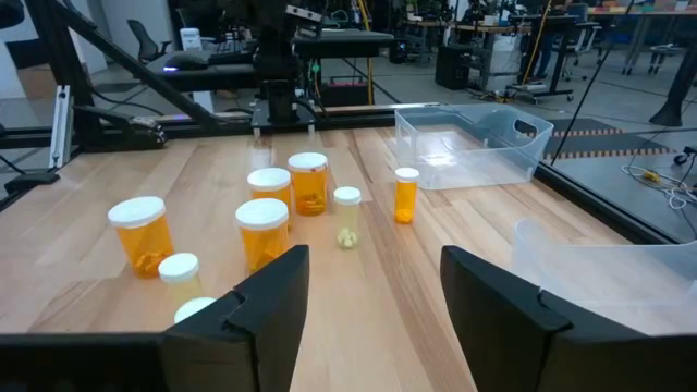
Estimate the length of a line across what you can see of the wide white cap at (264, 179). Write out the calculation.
True span ≈ 4.4 cm
Endpoints: (247, 179), (290, 179)
Span in pixels = 290 − 247 = 43 px
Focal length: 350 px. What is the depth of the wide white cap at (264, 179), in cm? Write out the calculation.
Depth = focal length × true span / span in pixels = 350 × 4.4 / 43 = 35.8 cm
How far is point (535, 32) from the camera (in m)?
4.018
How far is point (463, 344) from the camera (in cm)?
9.1
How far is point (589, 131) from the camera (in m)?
3.446
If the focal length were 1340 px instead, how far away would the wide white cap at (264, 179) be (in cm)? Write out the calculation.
Depth = focal length × true span / span in pixels = 1340 × 4.4 / 43 = 137.1 cm
